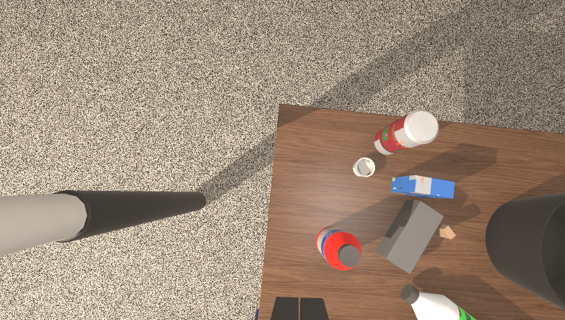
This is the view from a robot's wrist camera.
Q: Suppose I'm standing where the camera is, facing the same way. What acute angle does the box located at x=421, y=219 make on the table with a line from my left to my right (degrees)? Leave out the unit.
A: 56
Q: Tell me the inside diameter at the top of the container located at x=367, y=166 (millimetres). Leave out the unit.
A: 31
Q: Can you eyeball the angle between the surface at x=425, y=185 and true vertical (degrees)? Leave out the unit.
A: 90
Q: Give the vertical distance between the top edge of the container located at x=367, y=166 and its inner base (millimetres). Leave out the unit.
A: 17
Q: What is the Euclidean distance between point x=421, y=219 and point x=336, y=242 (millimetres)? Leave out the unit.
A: 165
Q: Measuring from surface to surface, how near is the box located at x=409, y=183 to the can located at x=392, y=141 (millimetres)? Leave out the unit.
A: 44
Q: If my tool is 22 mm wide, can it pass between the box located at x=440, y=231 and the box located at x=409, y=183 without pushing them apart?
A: Yep.
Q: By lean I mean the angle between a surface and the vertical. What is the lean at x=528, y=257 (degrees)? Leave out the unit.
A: 5
